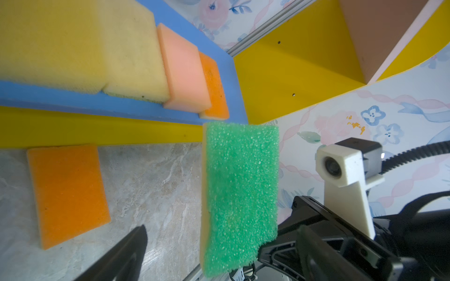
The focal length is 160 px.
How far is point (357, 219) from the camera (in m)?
0.15
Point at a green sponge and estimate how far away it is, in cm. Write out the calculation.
Location: (239, 180)
Endpoints: (238, 267), (241, 125)
Size in pixels = √((241 - 238)² + (267 - 125)²) = 142 px
True size ≈ 11.4 cm
Distance = focal length × true size / size in pixels = 160 × 11.4 / 142 = 12.8 cm
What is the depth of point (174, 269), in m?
0.32
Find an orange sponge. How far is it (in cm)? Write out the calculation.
Location: (64, 169)
Endpoints: (62, 147), (76, 235)
Size in pixels = √((76 - 62)² + (235 - 147)²) = 89 px
True size ≈ 11.3 cm
Distance = focal length × true size / size in pixels = 160 × 11.3 / 89 = 20.3 cm
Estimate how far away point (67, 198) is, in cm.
20.9
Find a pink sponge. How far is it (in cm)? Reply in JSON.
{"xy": [188, 89], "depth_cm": 21.8}
